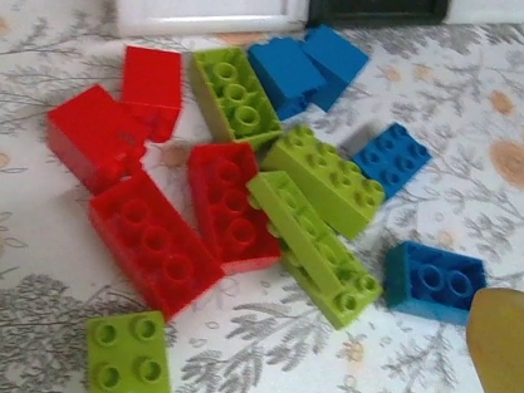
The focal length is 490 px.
If the red plastic lego brick at pixel x=152, y=242's image x-coordinate (increasing rightward) were mistakenly reported using the blue lego at pixel x=431, y=283's, would the value be too large or too small?
a. too large b. too small
a
Cropping steadily from the left border, which object starts losing pixels first: the red plastic lego brick at pixel x=152, y=242 or the blue lego at pixel x=431, y=283?
a. the blue lego b. the red plastic lego brick
b
Hit the lime green lego at pixel x=127, y=362 from its left side, as seen in the image: would it move toward the picture's middle?
a. no b. yes
b
